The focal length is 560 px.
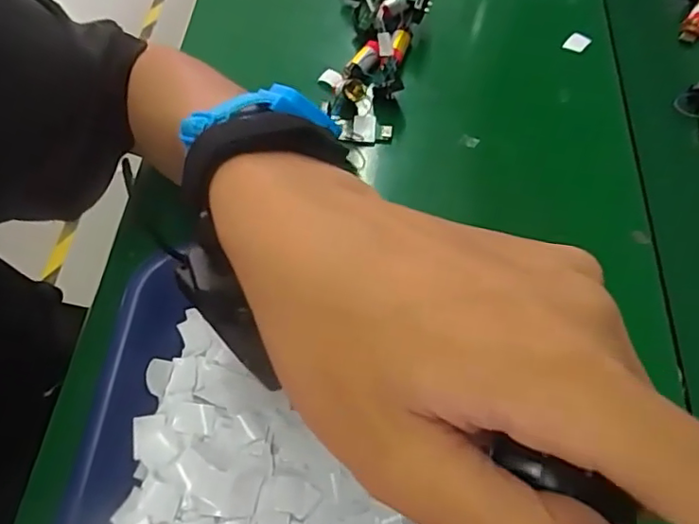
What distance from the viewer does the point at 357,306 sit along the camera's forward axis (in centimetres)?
12.7

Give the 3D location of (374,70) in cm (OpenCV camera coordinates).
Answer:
(1.8, -14.2, 41.0)

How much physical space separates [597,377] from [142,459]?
246 millimetres

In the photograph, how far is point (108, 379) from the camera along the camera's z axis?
29.1 centimetres

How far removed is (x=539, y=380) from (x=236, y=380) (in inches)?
8.91

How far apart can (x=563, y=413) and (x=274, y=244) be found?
79mm

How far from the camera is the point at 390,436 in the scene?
12.1 cm

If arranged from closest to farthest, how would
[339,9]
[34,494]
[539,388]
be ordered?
[539,388] → [34,494] → [339,9]

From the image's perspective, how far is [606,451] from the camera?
0.102m

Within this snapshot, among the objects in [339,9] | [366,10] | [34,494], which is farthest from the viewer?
[339,9]

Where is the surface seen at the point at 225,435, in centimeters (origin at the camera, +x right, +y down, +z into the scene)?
(-6.3, 8.9, 29.1)

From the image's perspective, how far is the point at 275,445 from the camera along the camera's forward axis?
0.959 ft

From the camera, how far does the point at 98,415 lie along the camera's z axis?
0.286m

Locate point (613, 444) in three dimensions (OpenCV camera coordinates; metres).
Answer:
(0.047, 0.033, 0.101)

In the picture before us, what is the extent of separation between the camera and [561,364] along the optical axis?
10.6cm

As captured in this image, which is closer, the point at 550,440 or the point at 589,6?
the point at 550,440

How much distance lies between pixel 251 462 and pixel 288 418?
0.091 ft

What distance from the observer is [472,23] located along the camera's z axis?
469 millimetres

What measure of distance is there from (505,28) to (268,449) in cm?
37.7

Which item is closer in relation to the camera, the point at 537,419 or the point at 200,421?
the point at 537,419

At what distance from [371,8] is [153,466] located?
0.333m

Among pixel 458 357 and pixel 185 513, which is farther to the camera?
pixel 185 513

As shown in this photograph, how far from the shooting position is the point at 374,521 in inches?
10.56
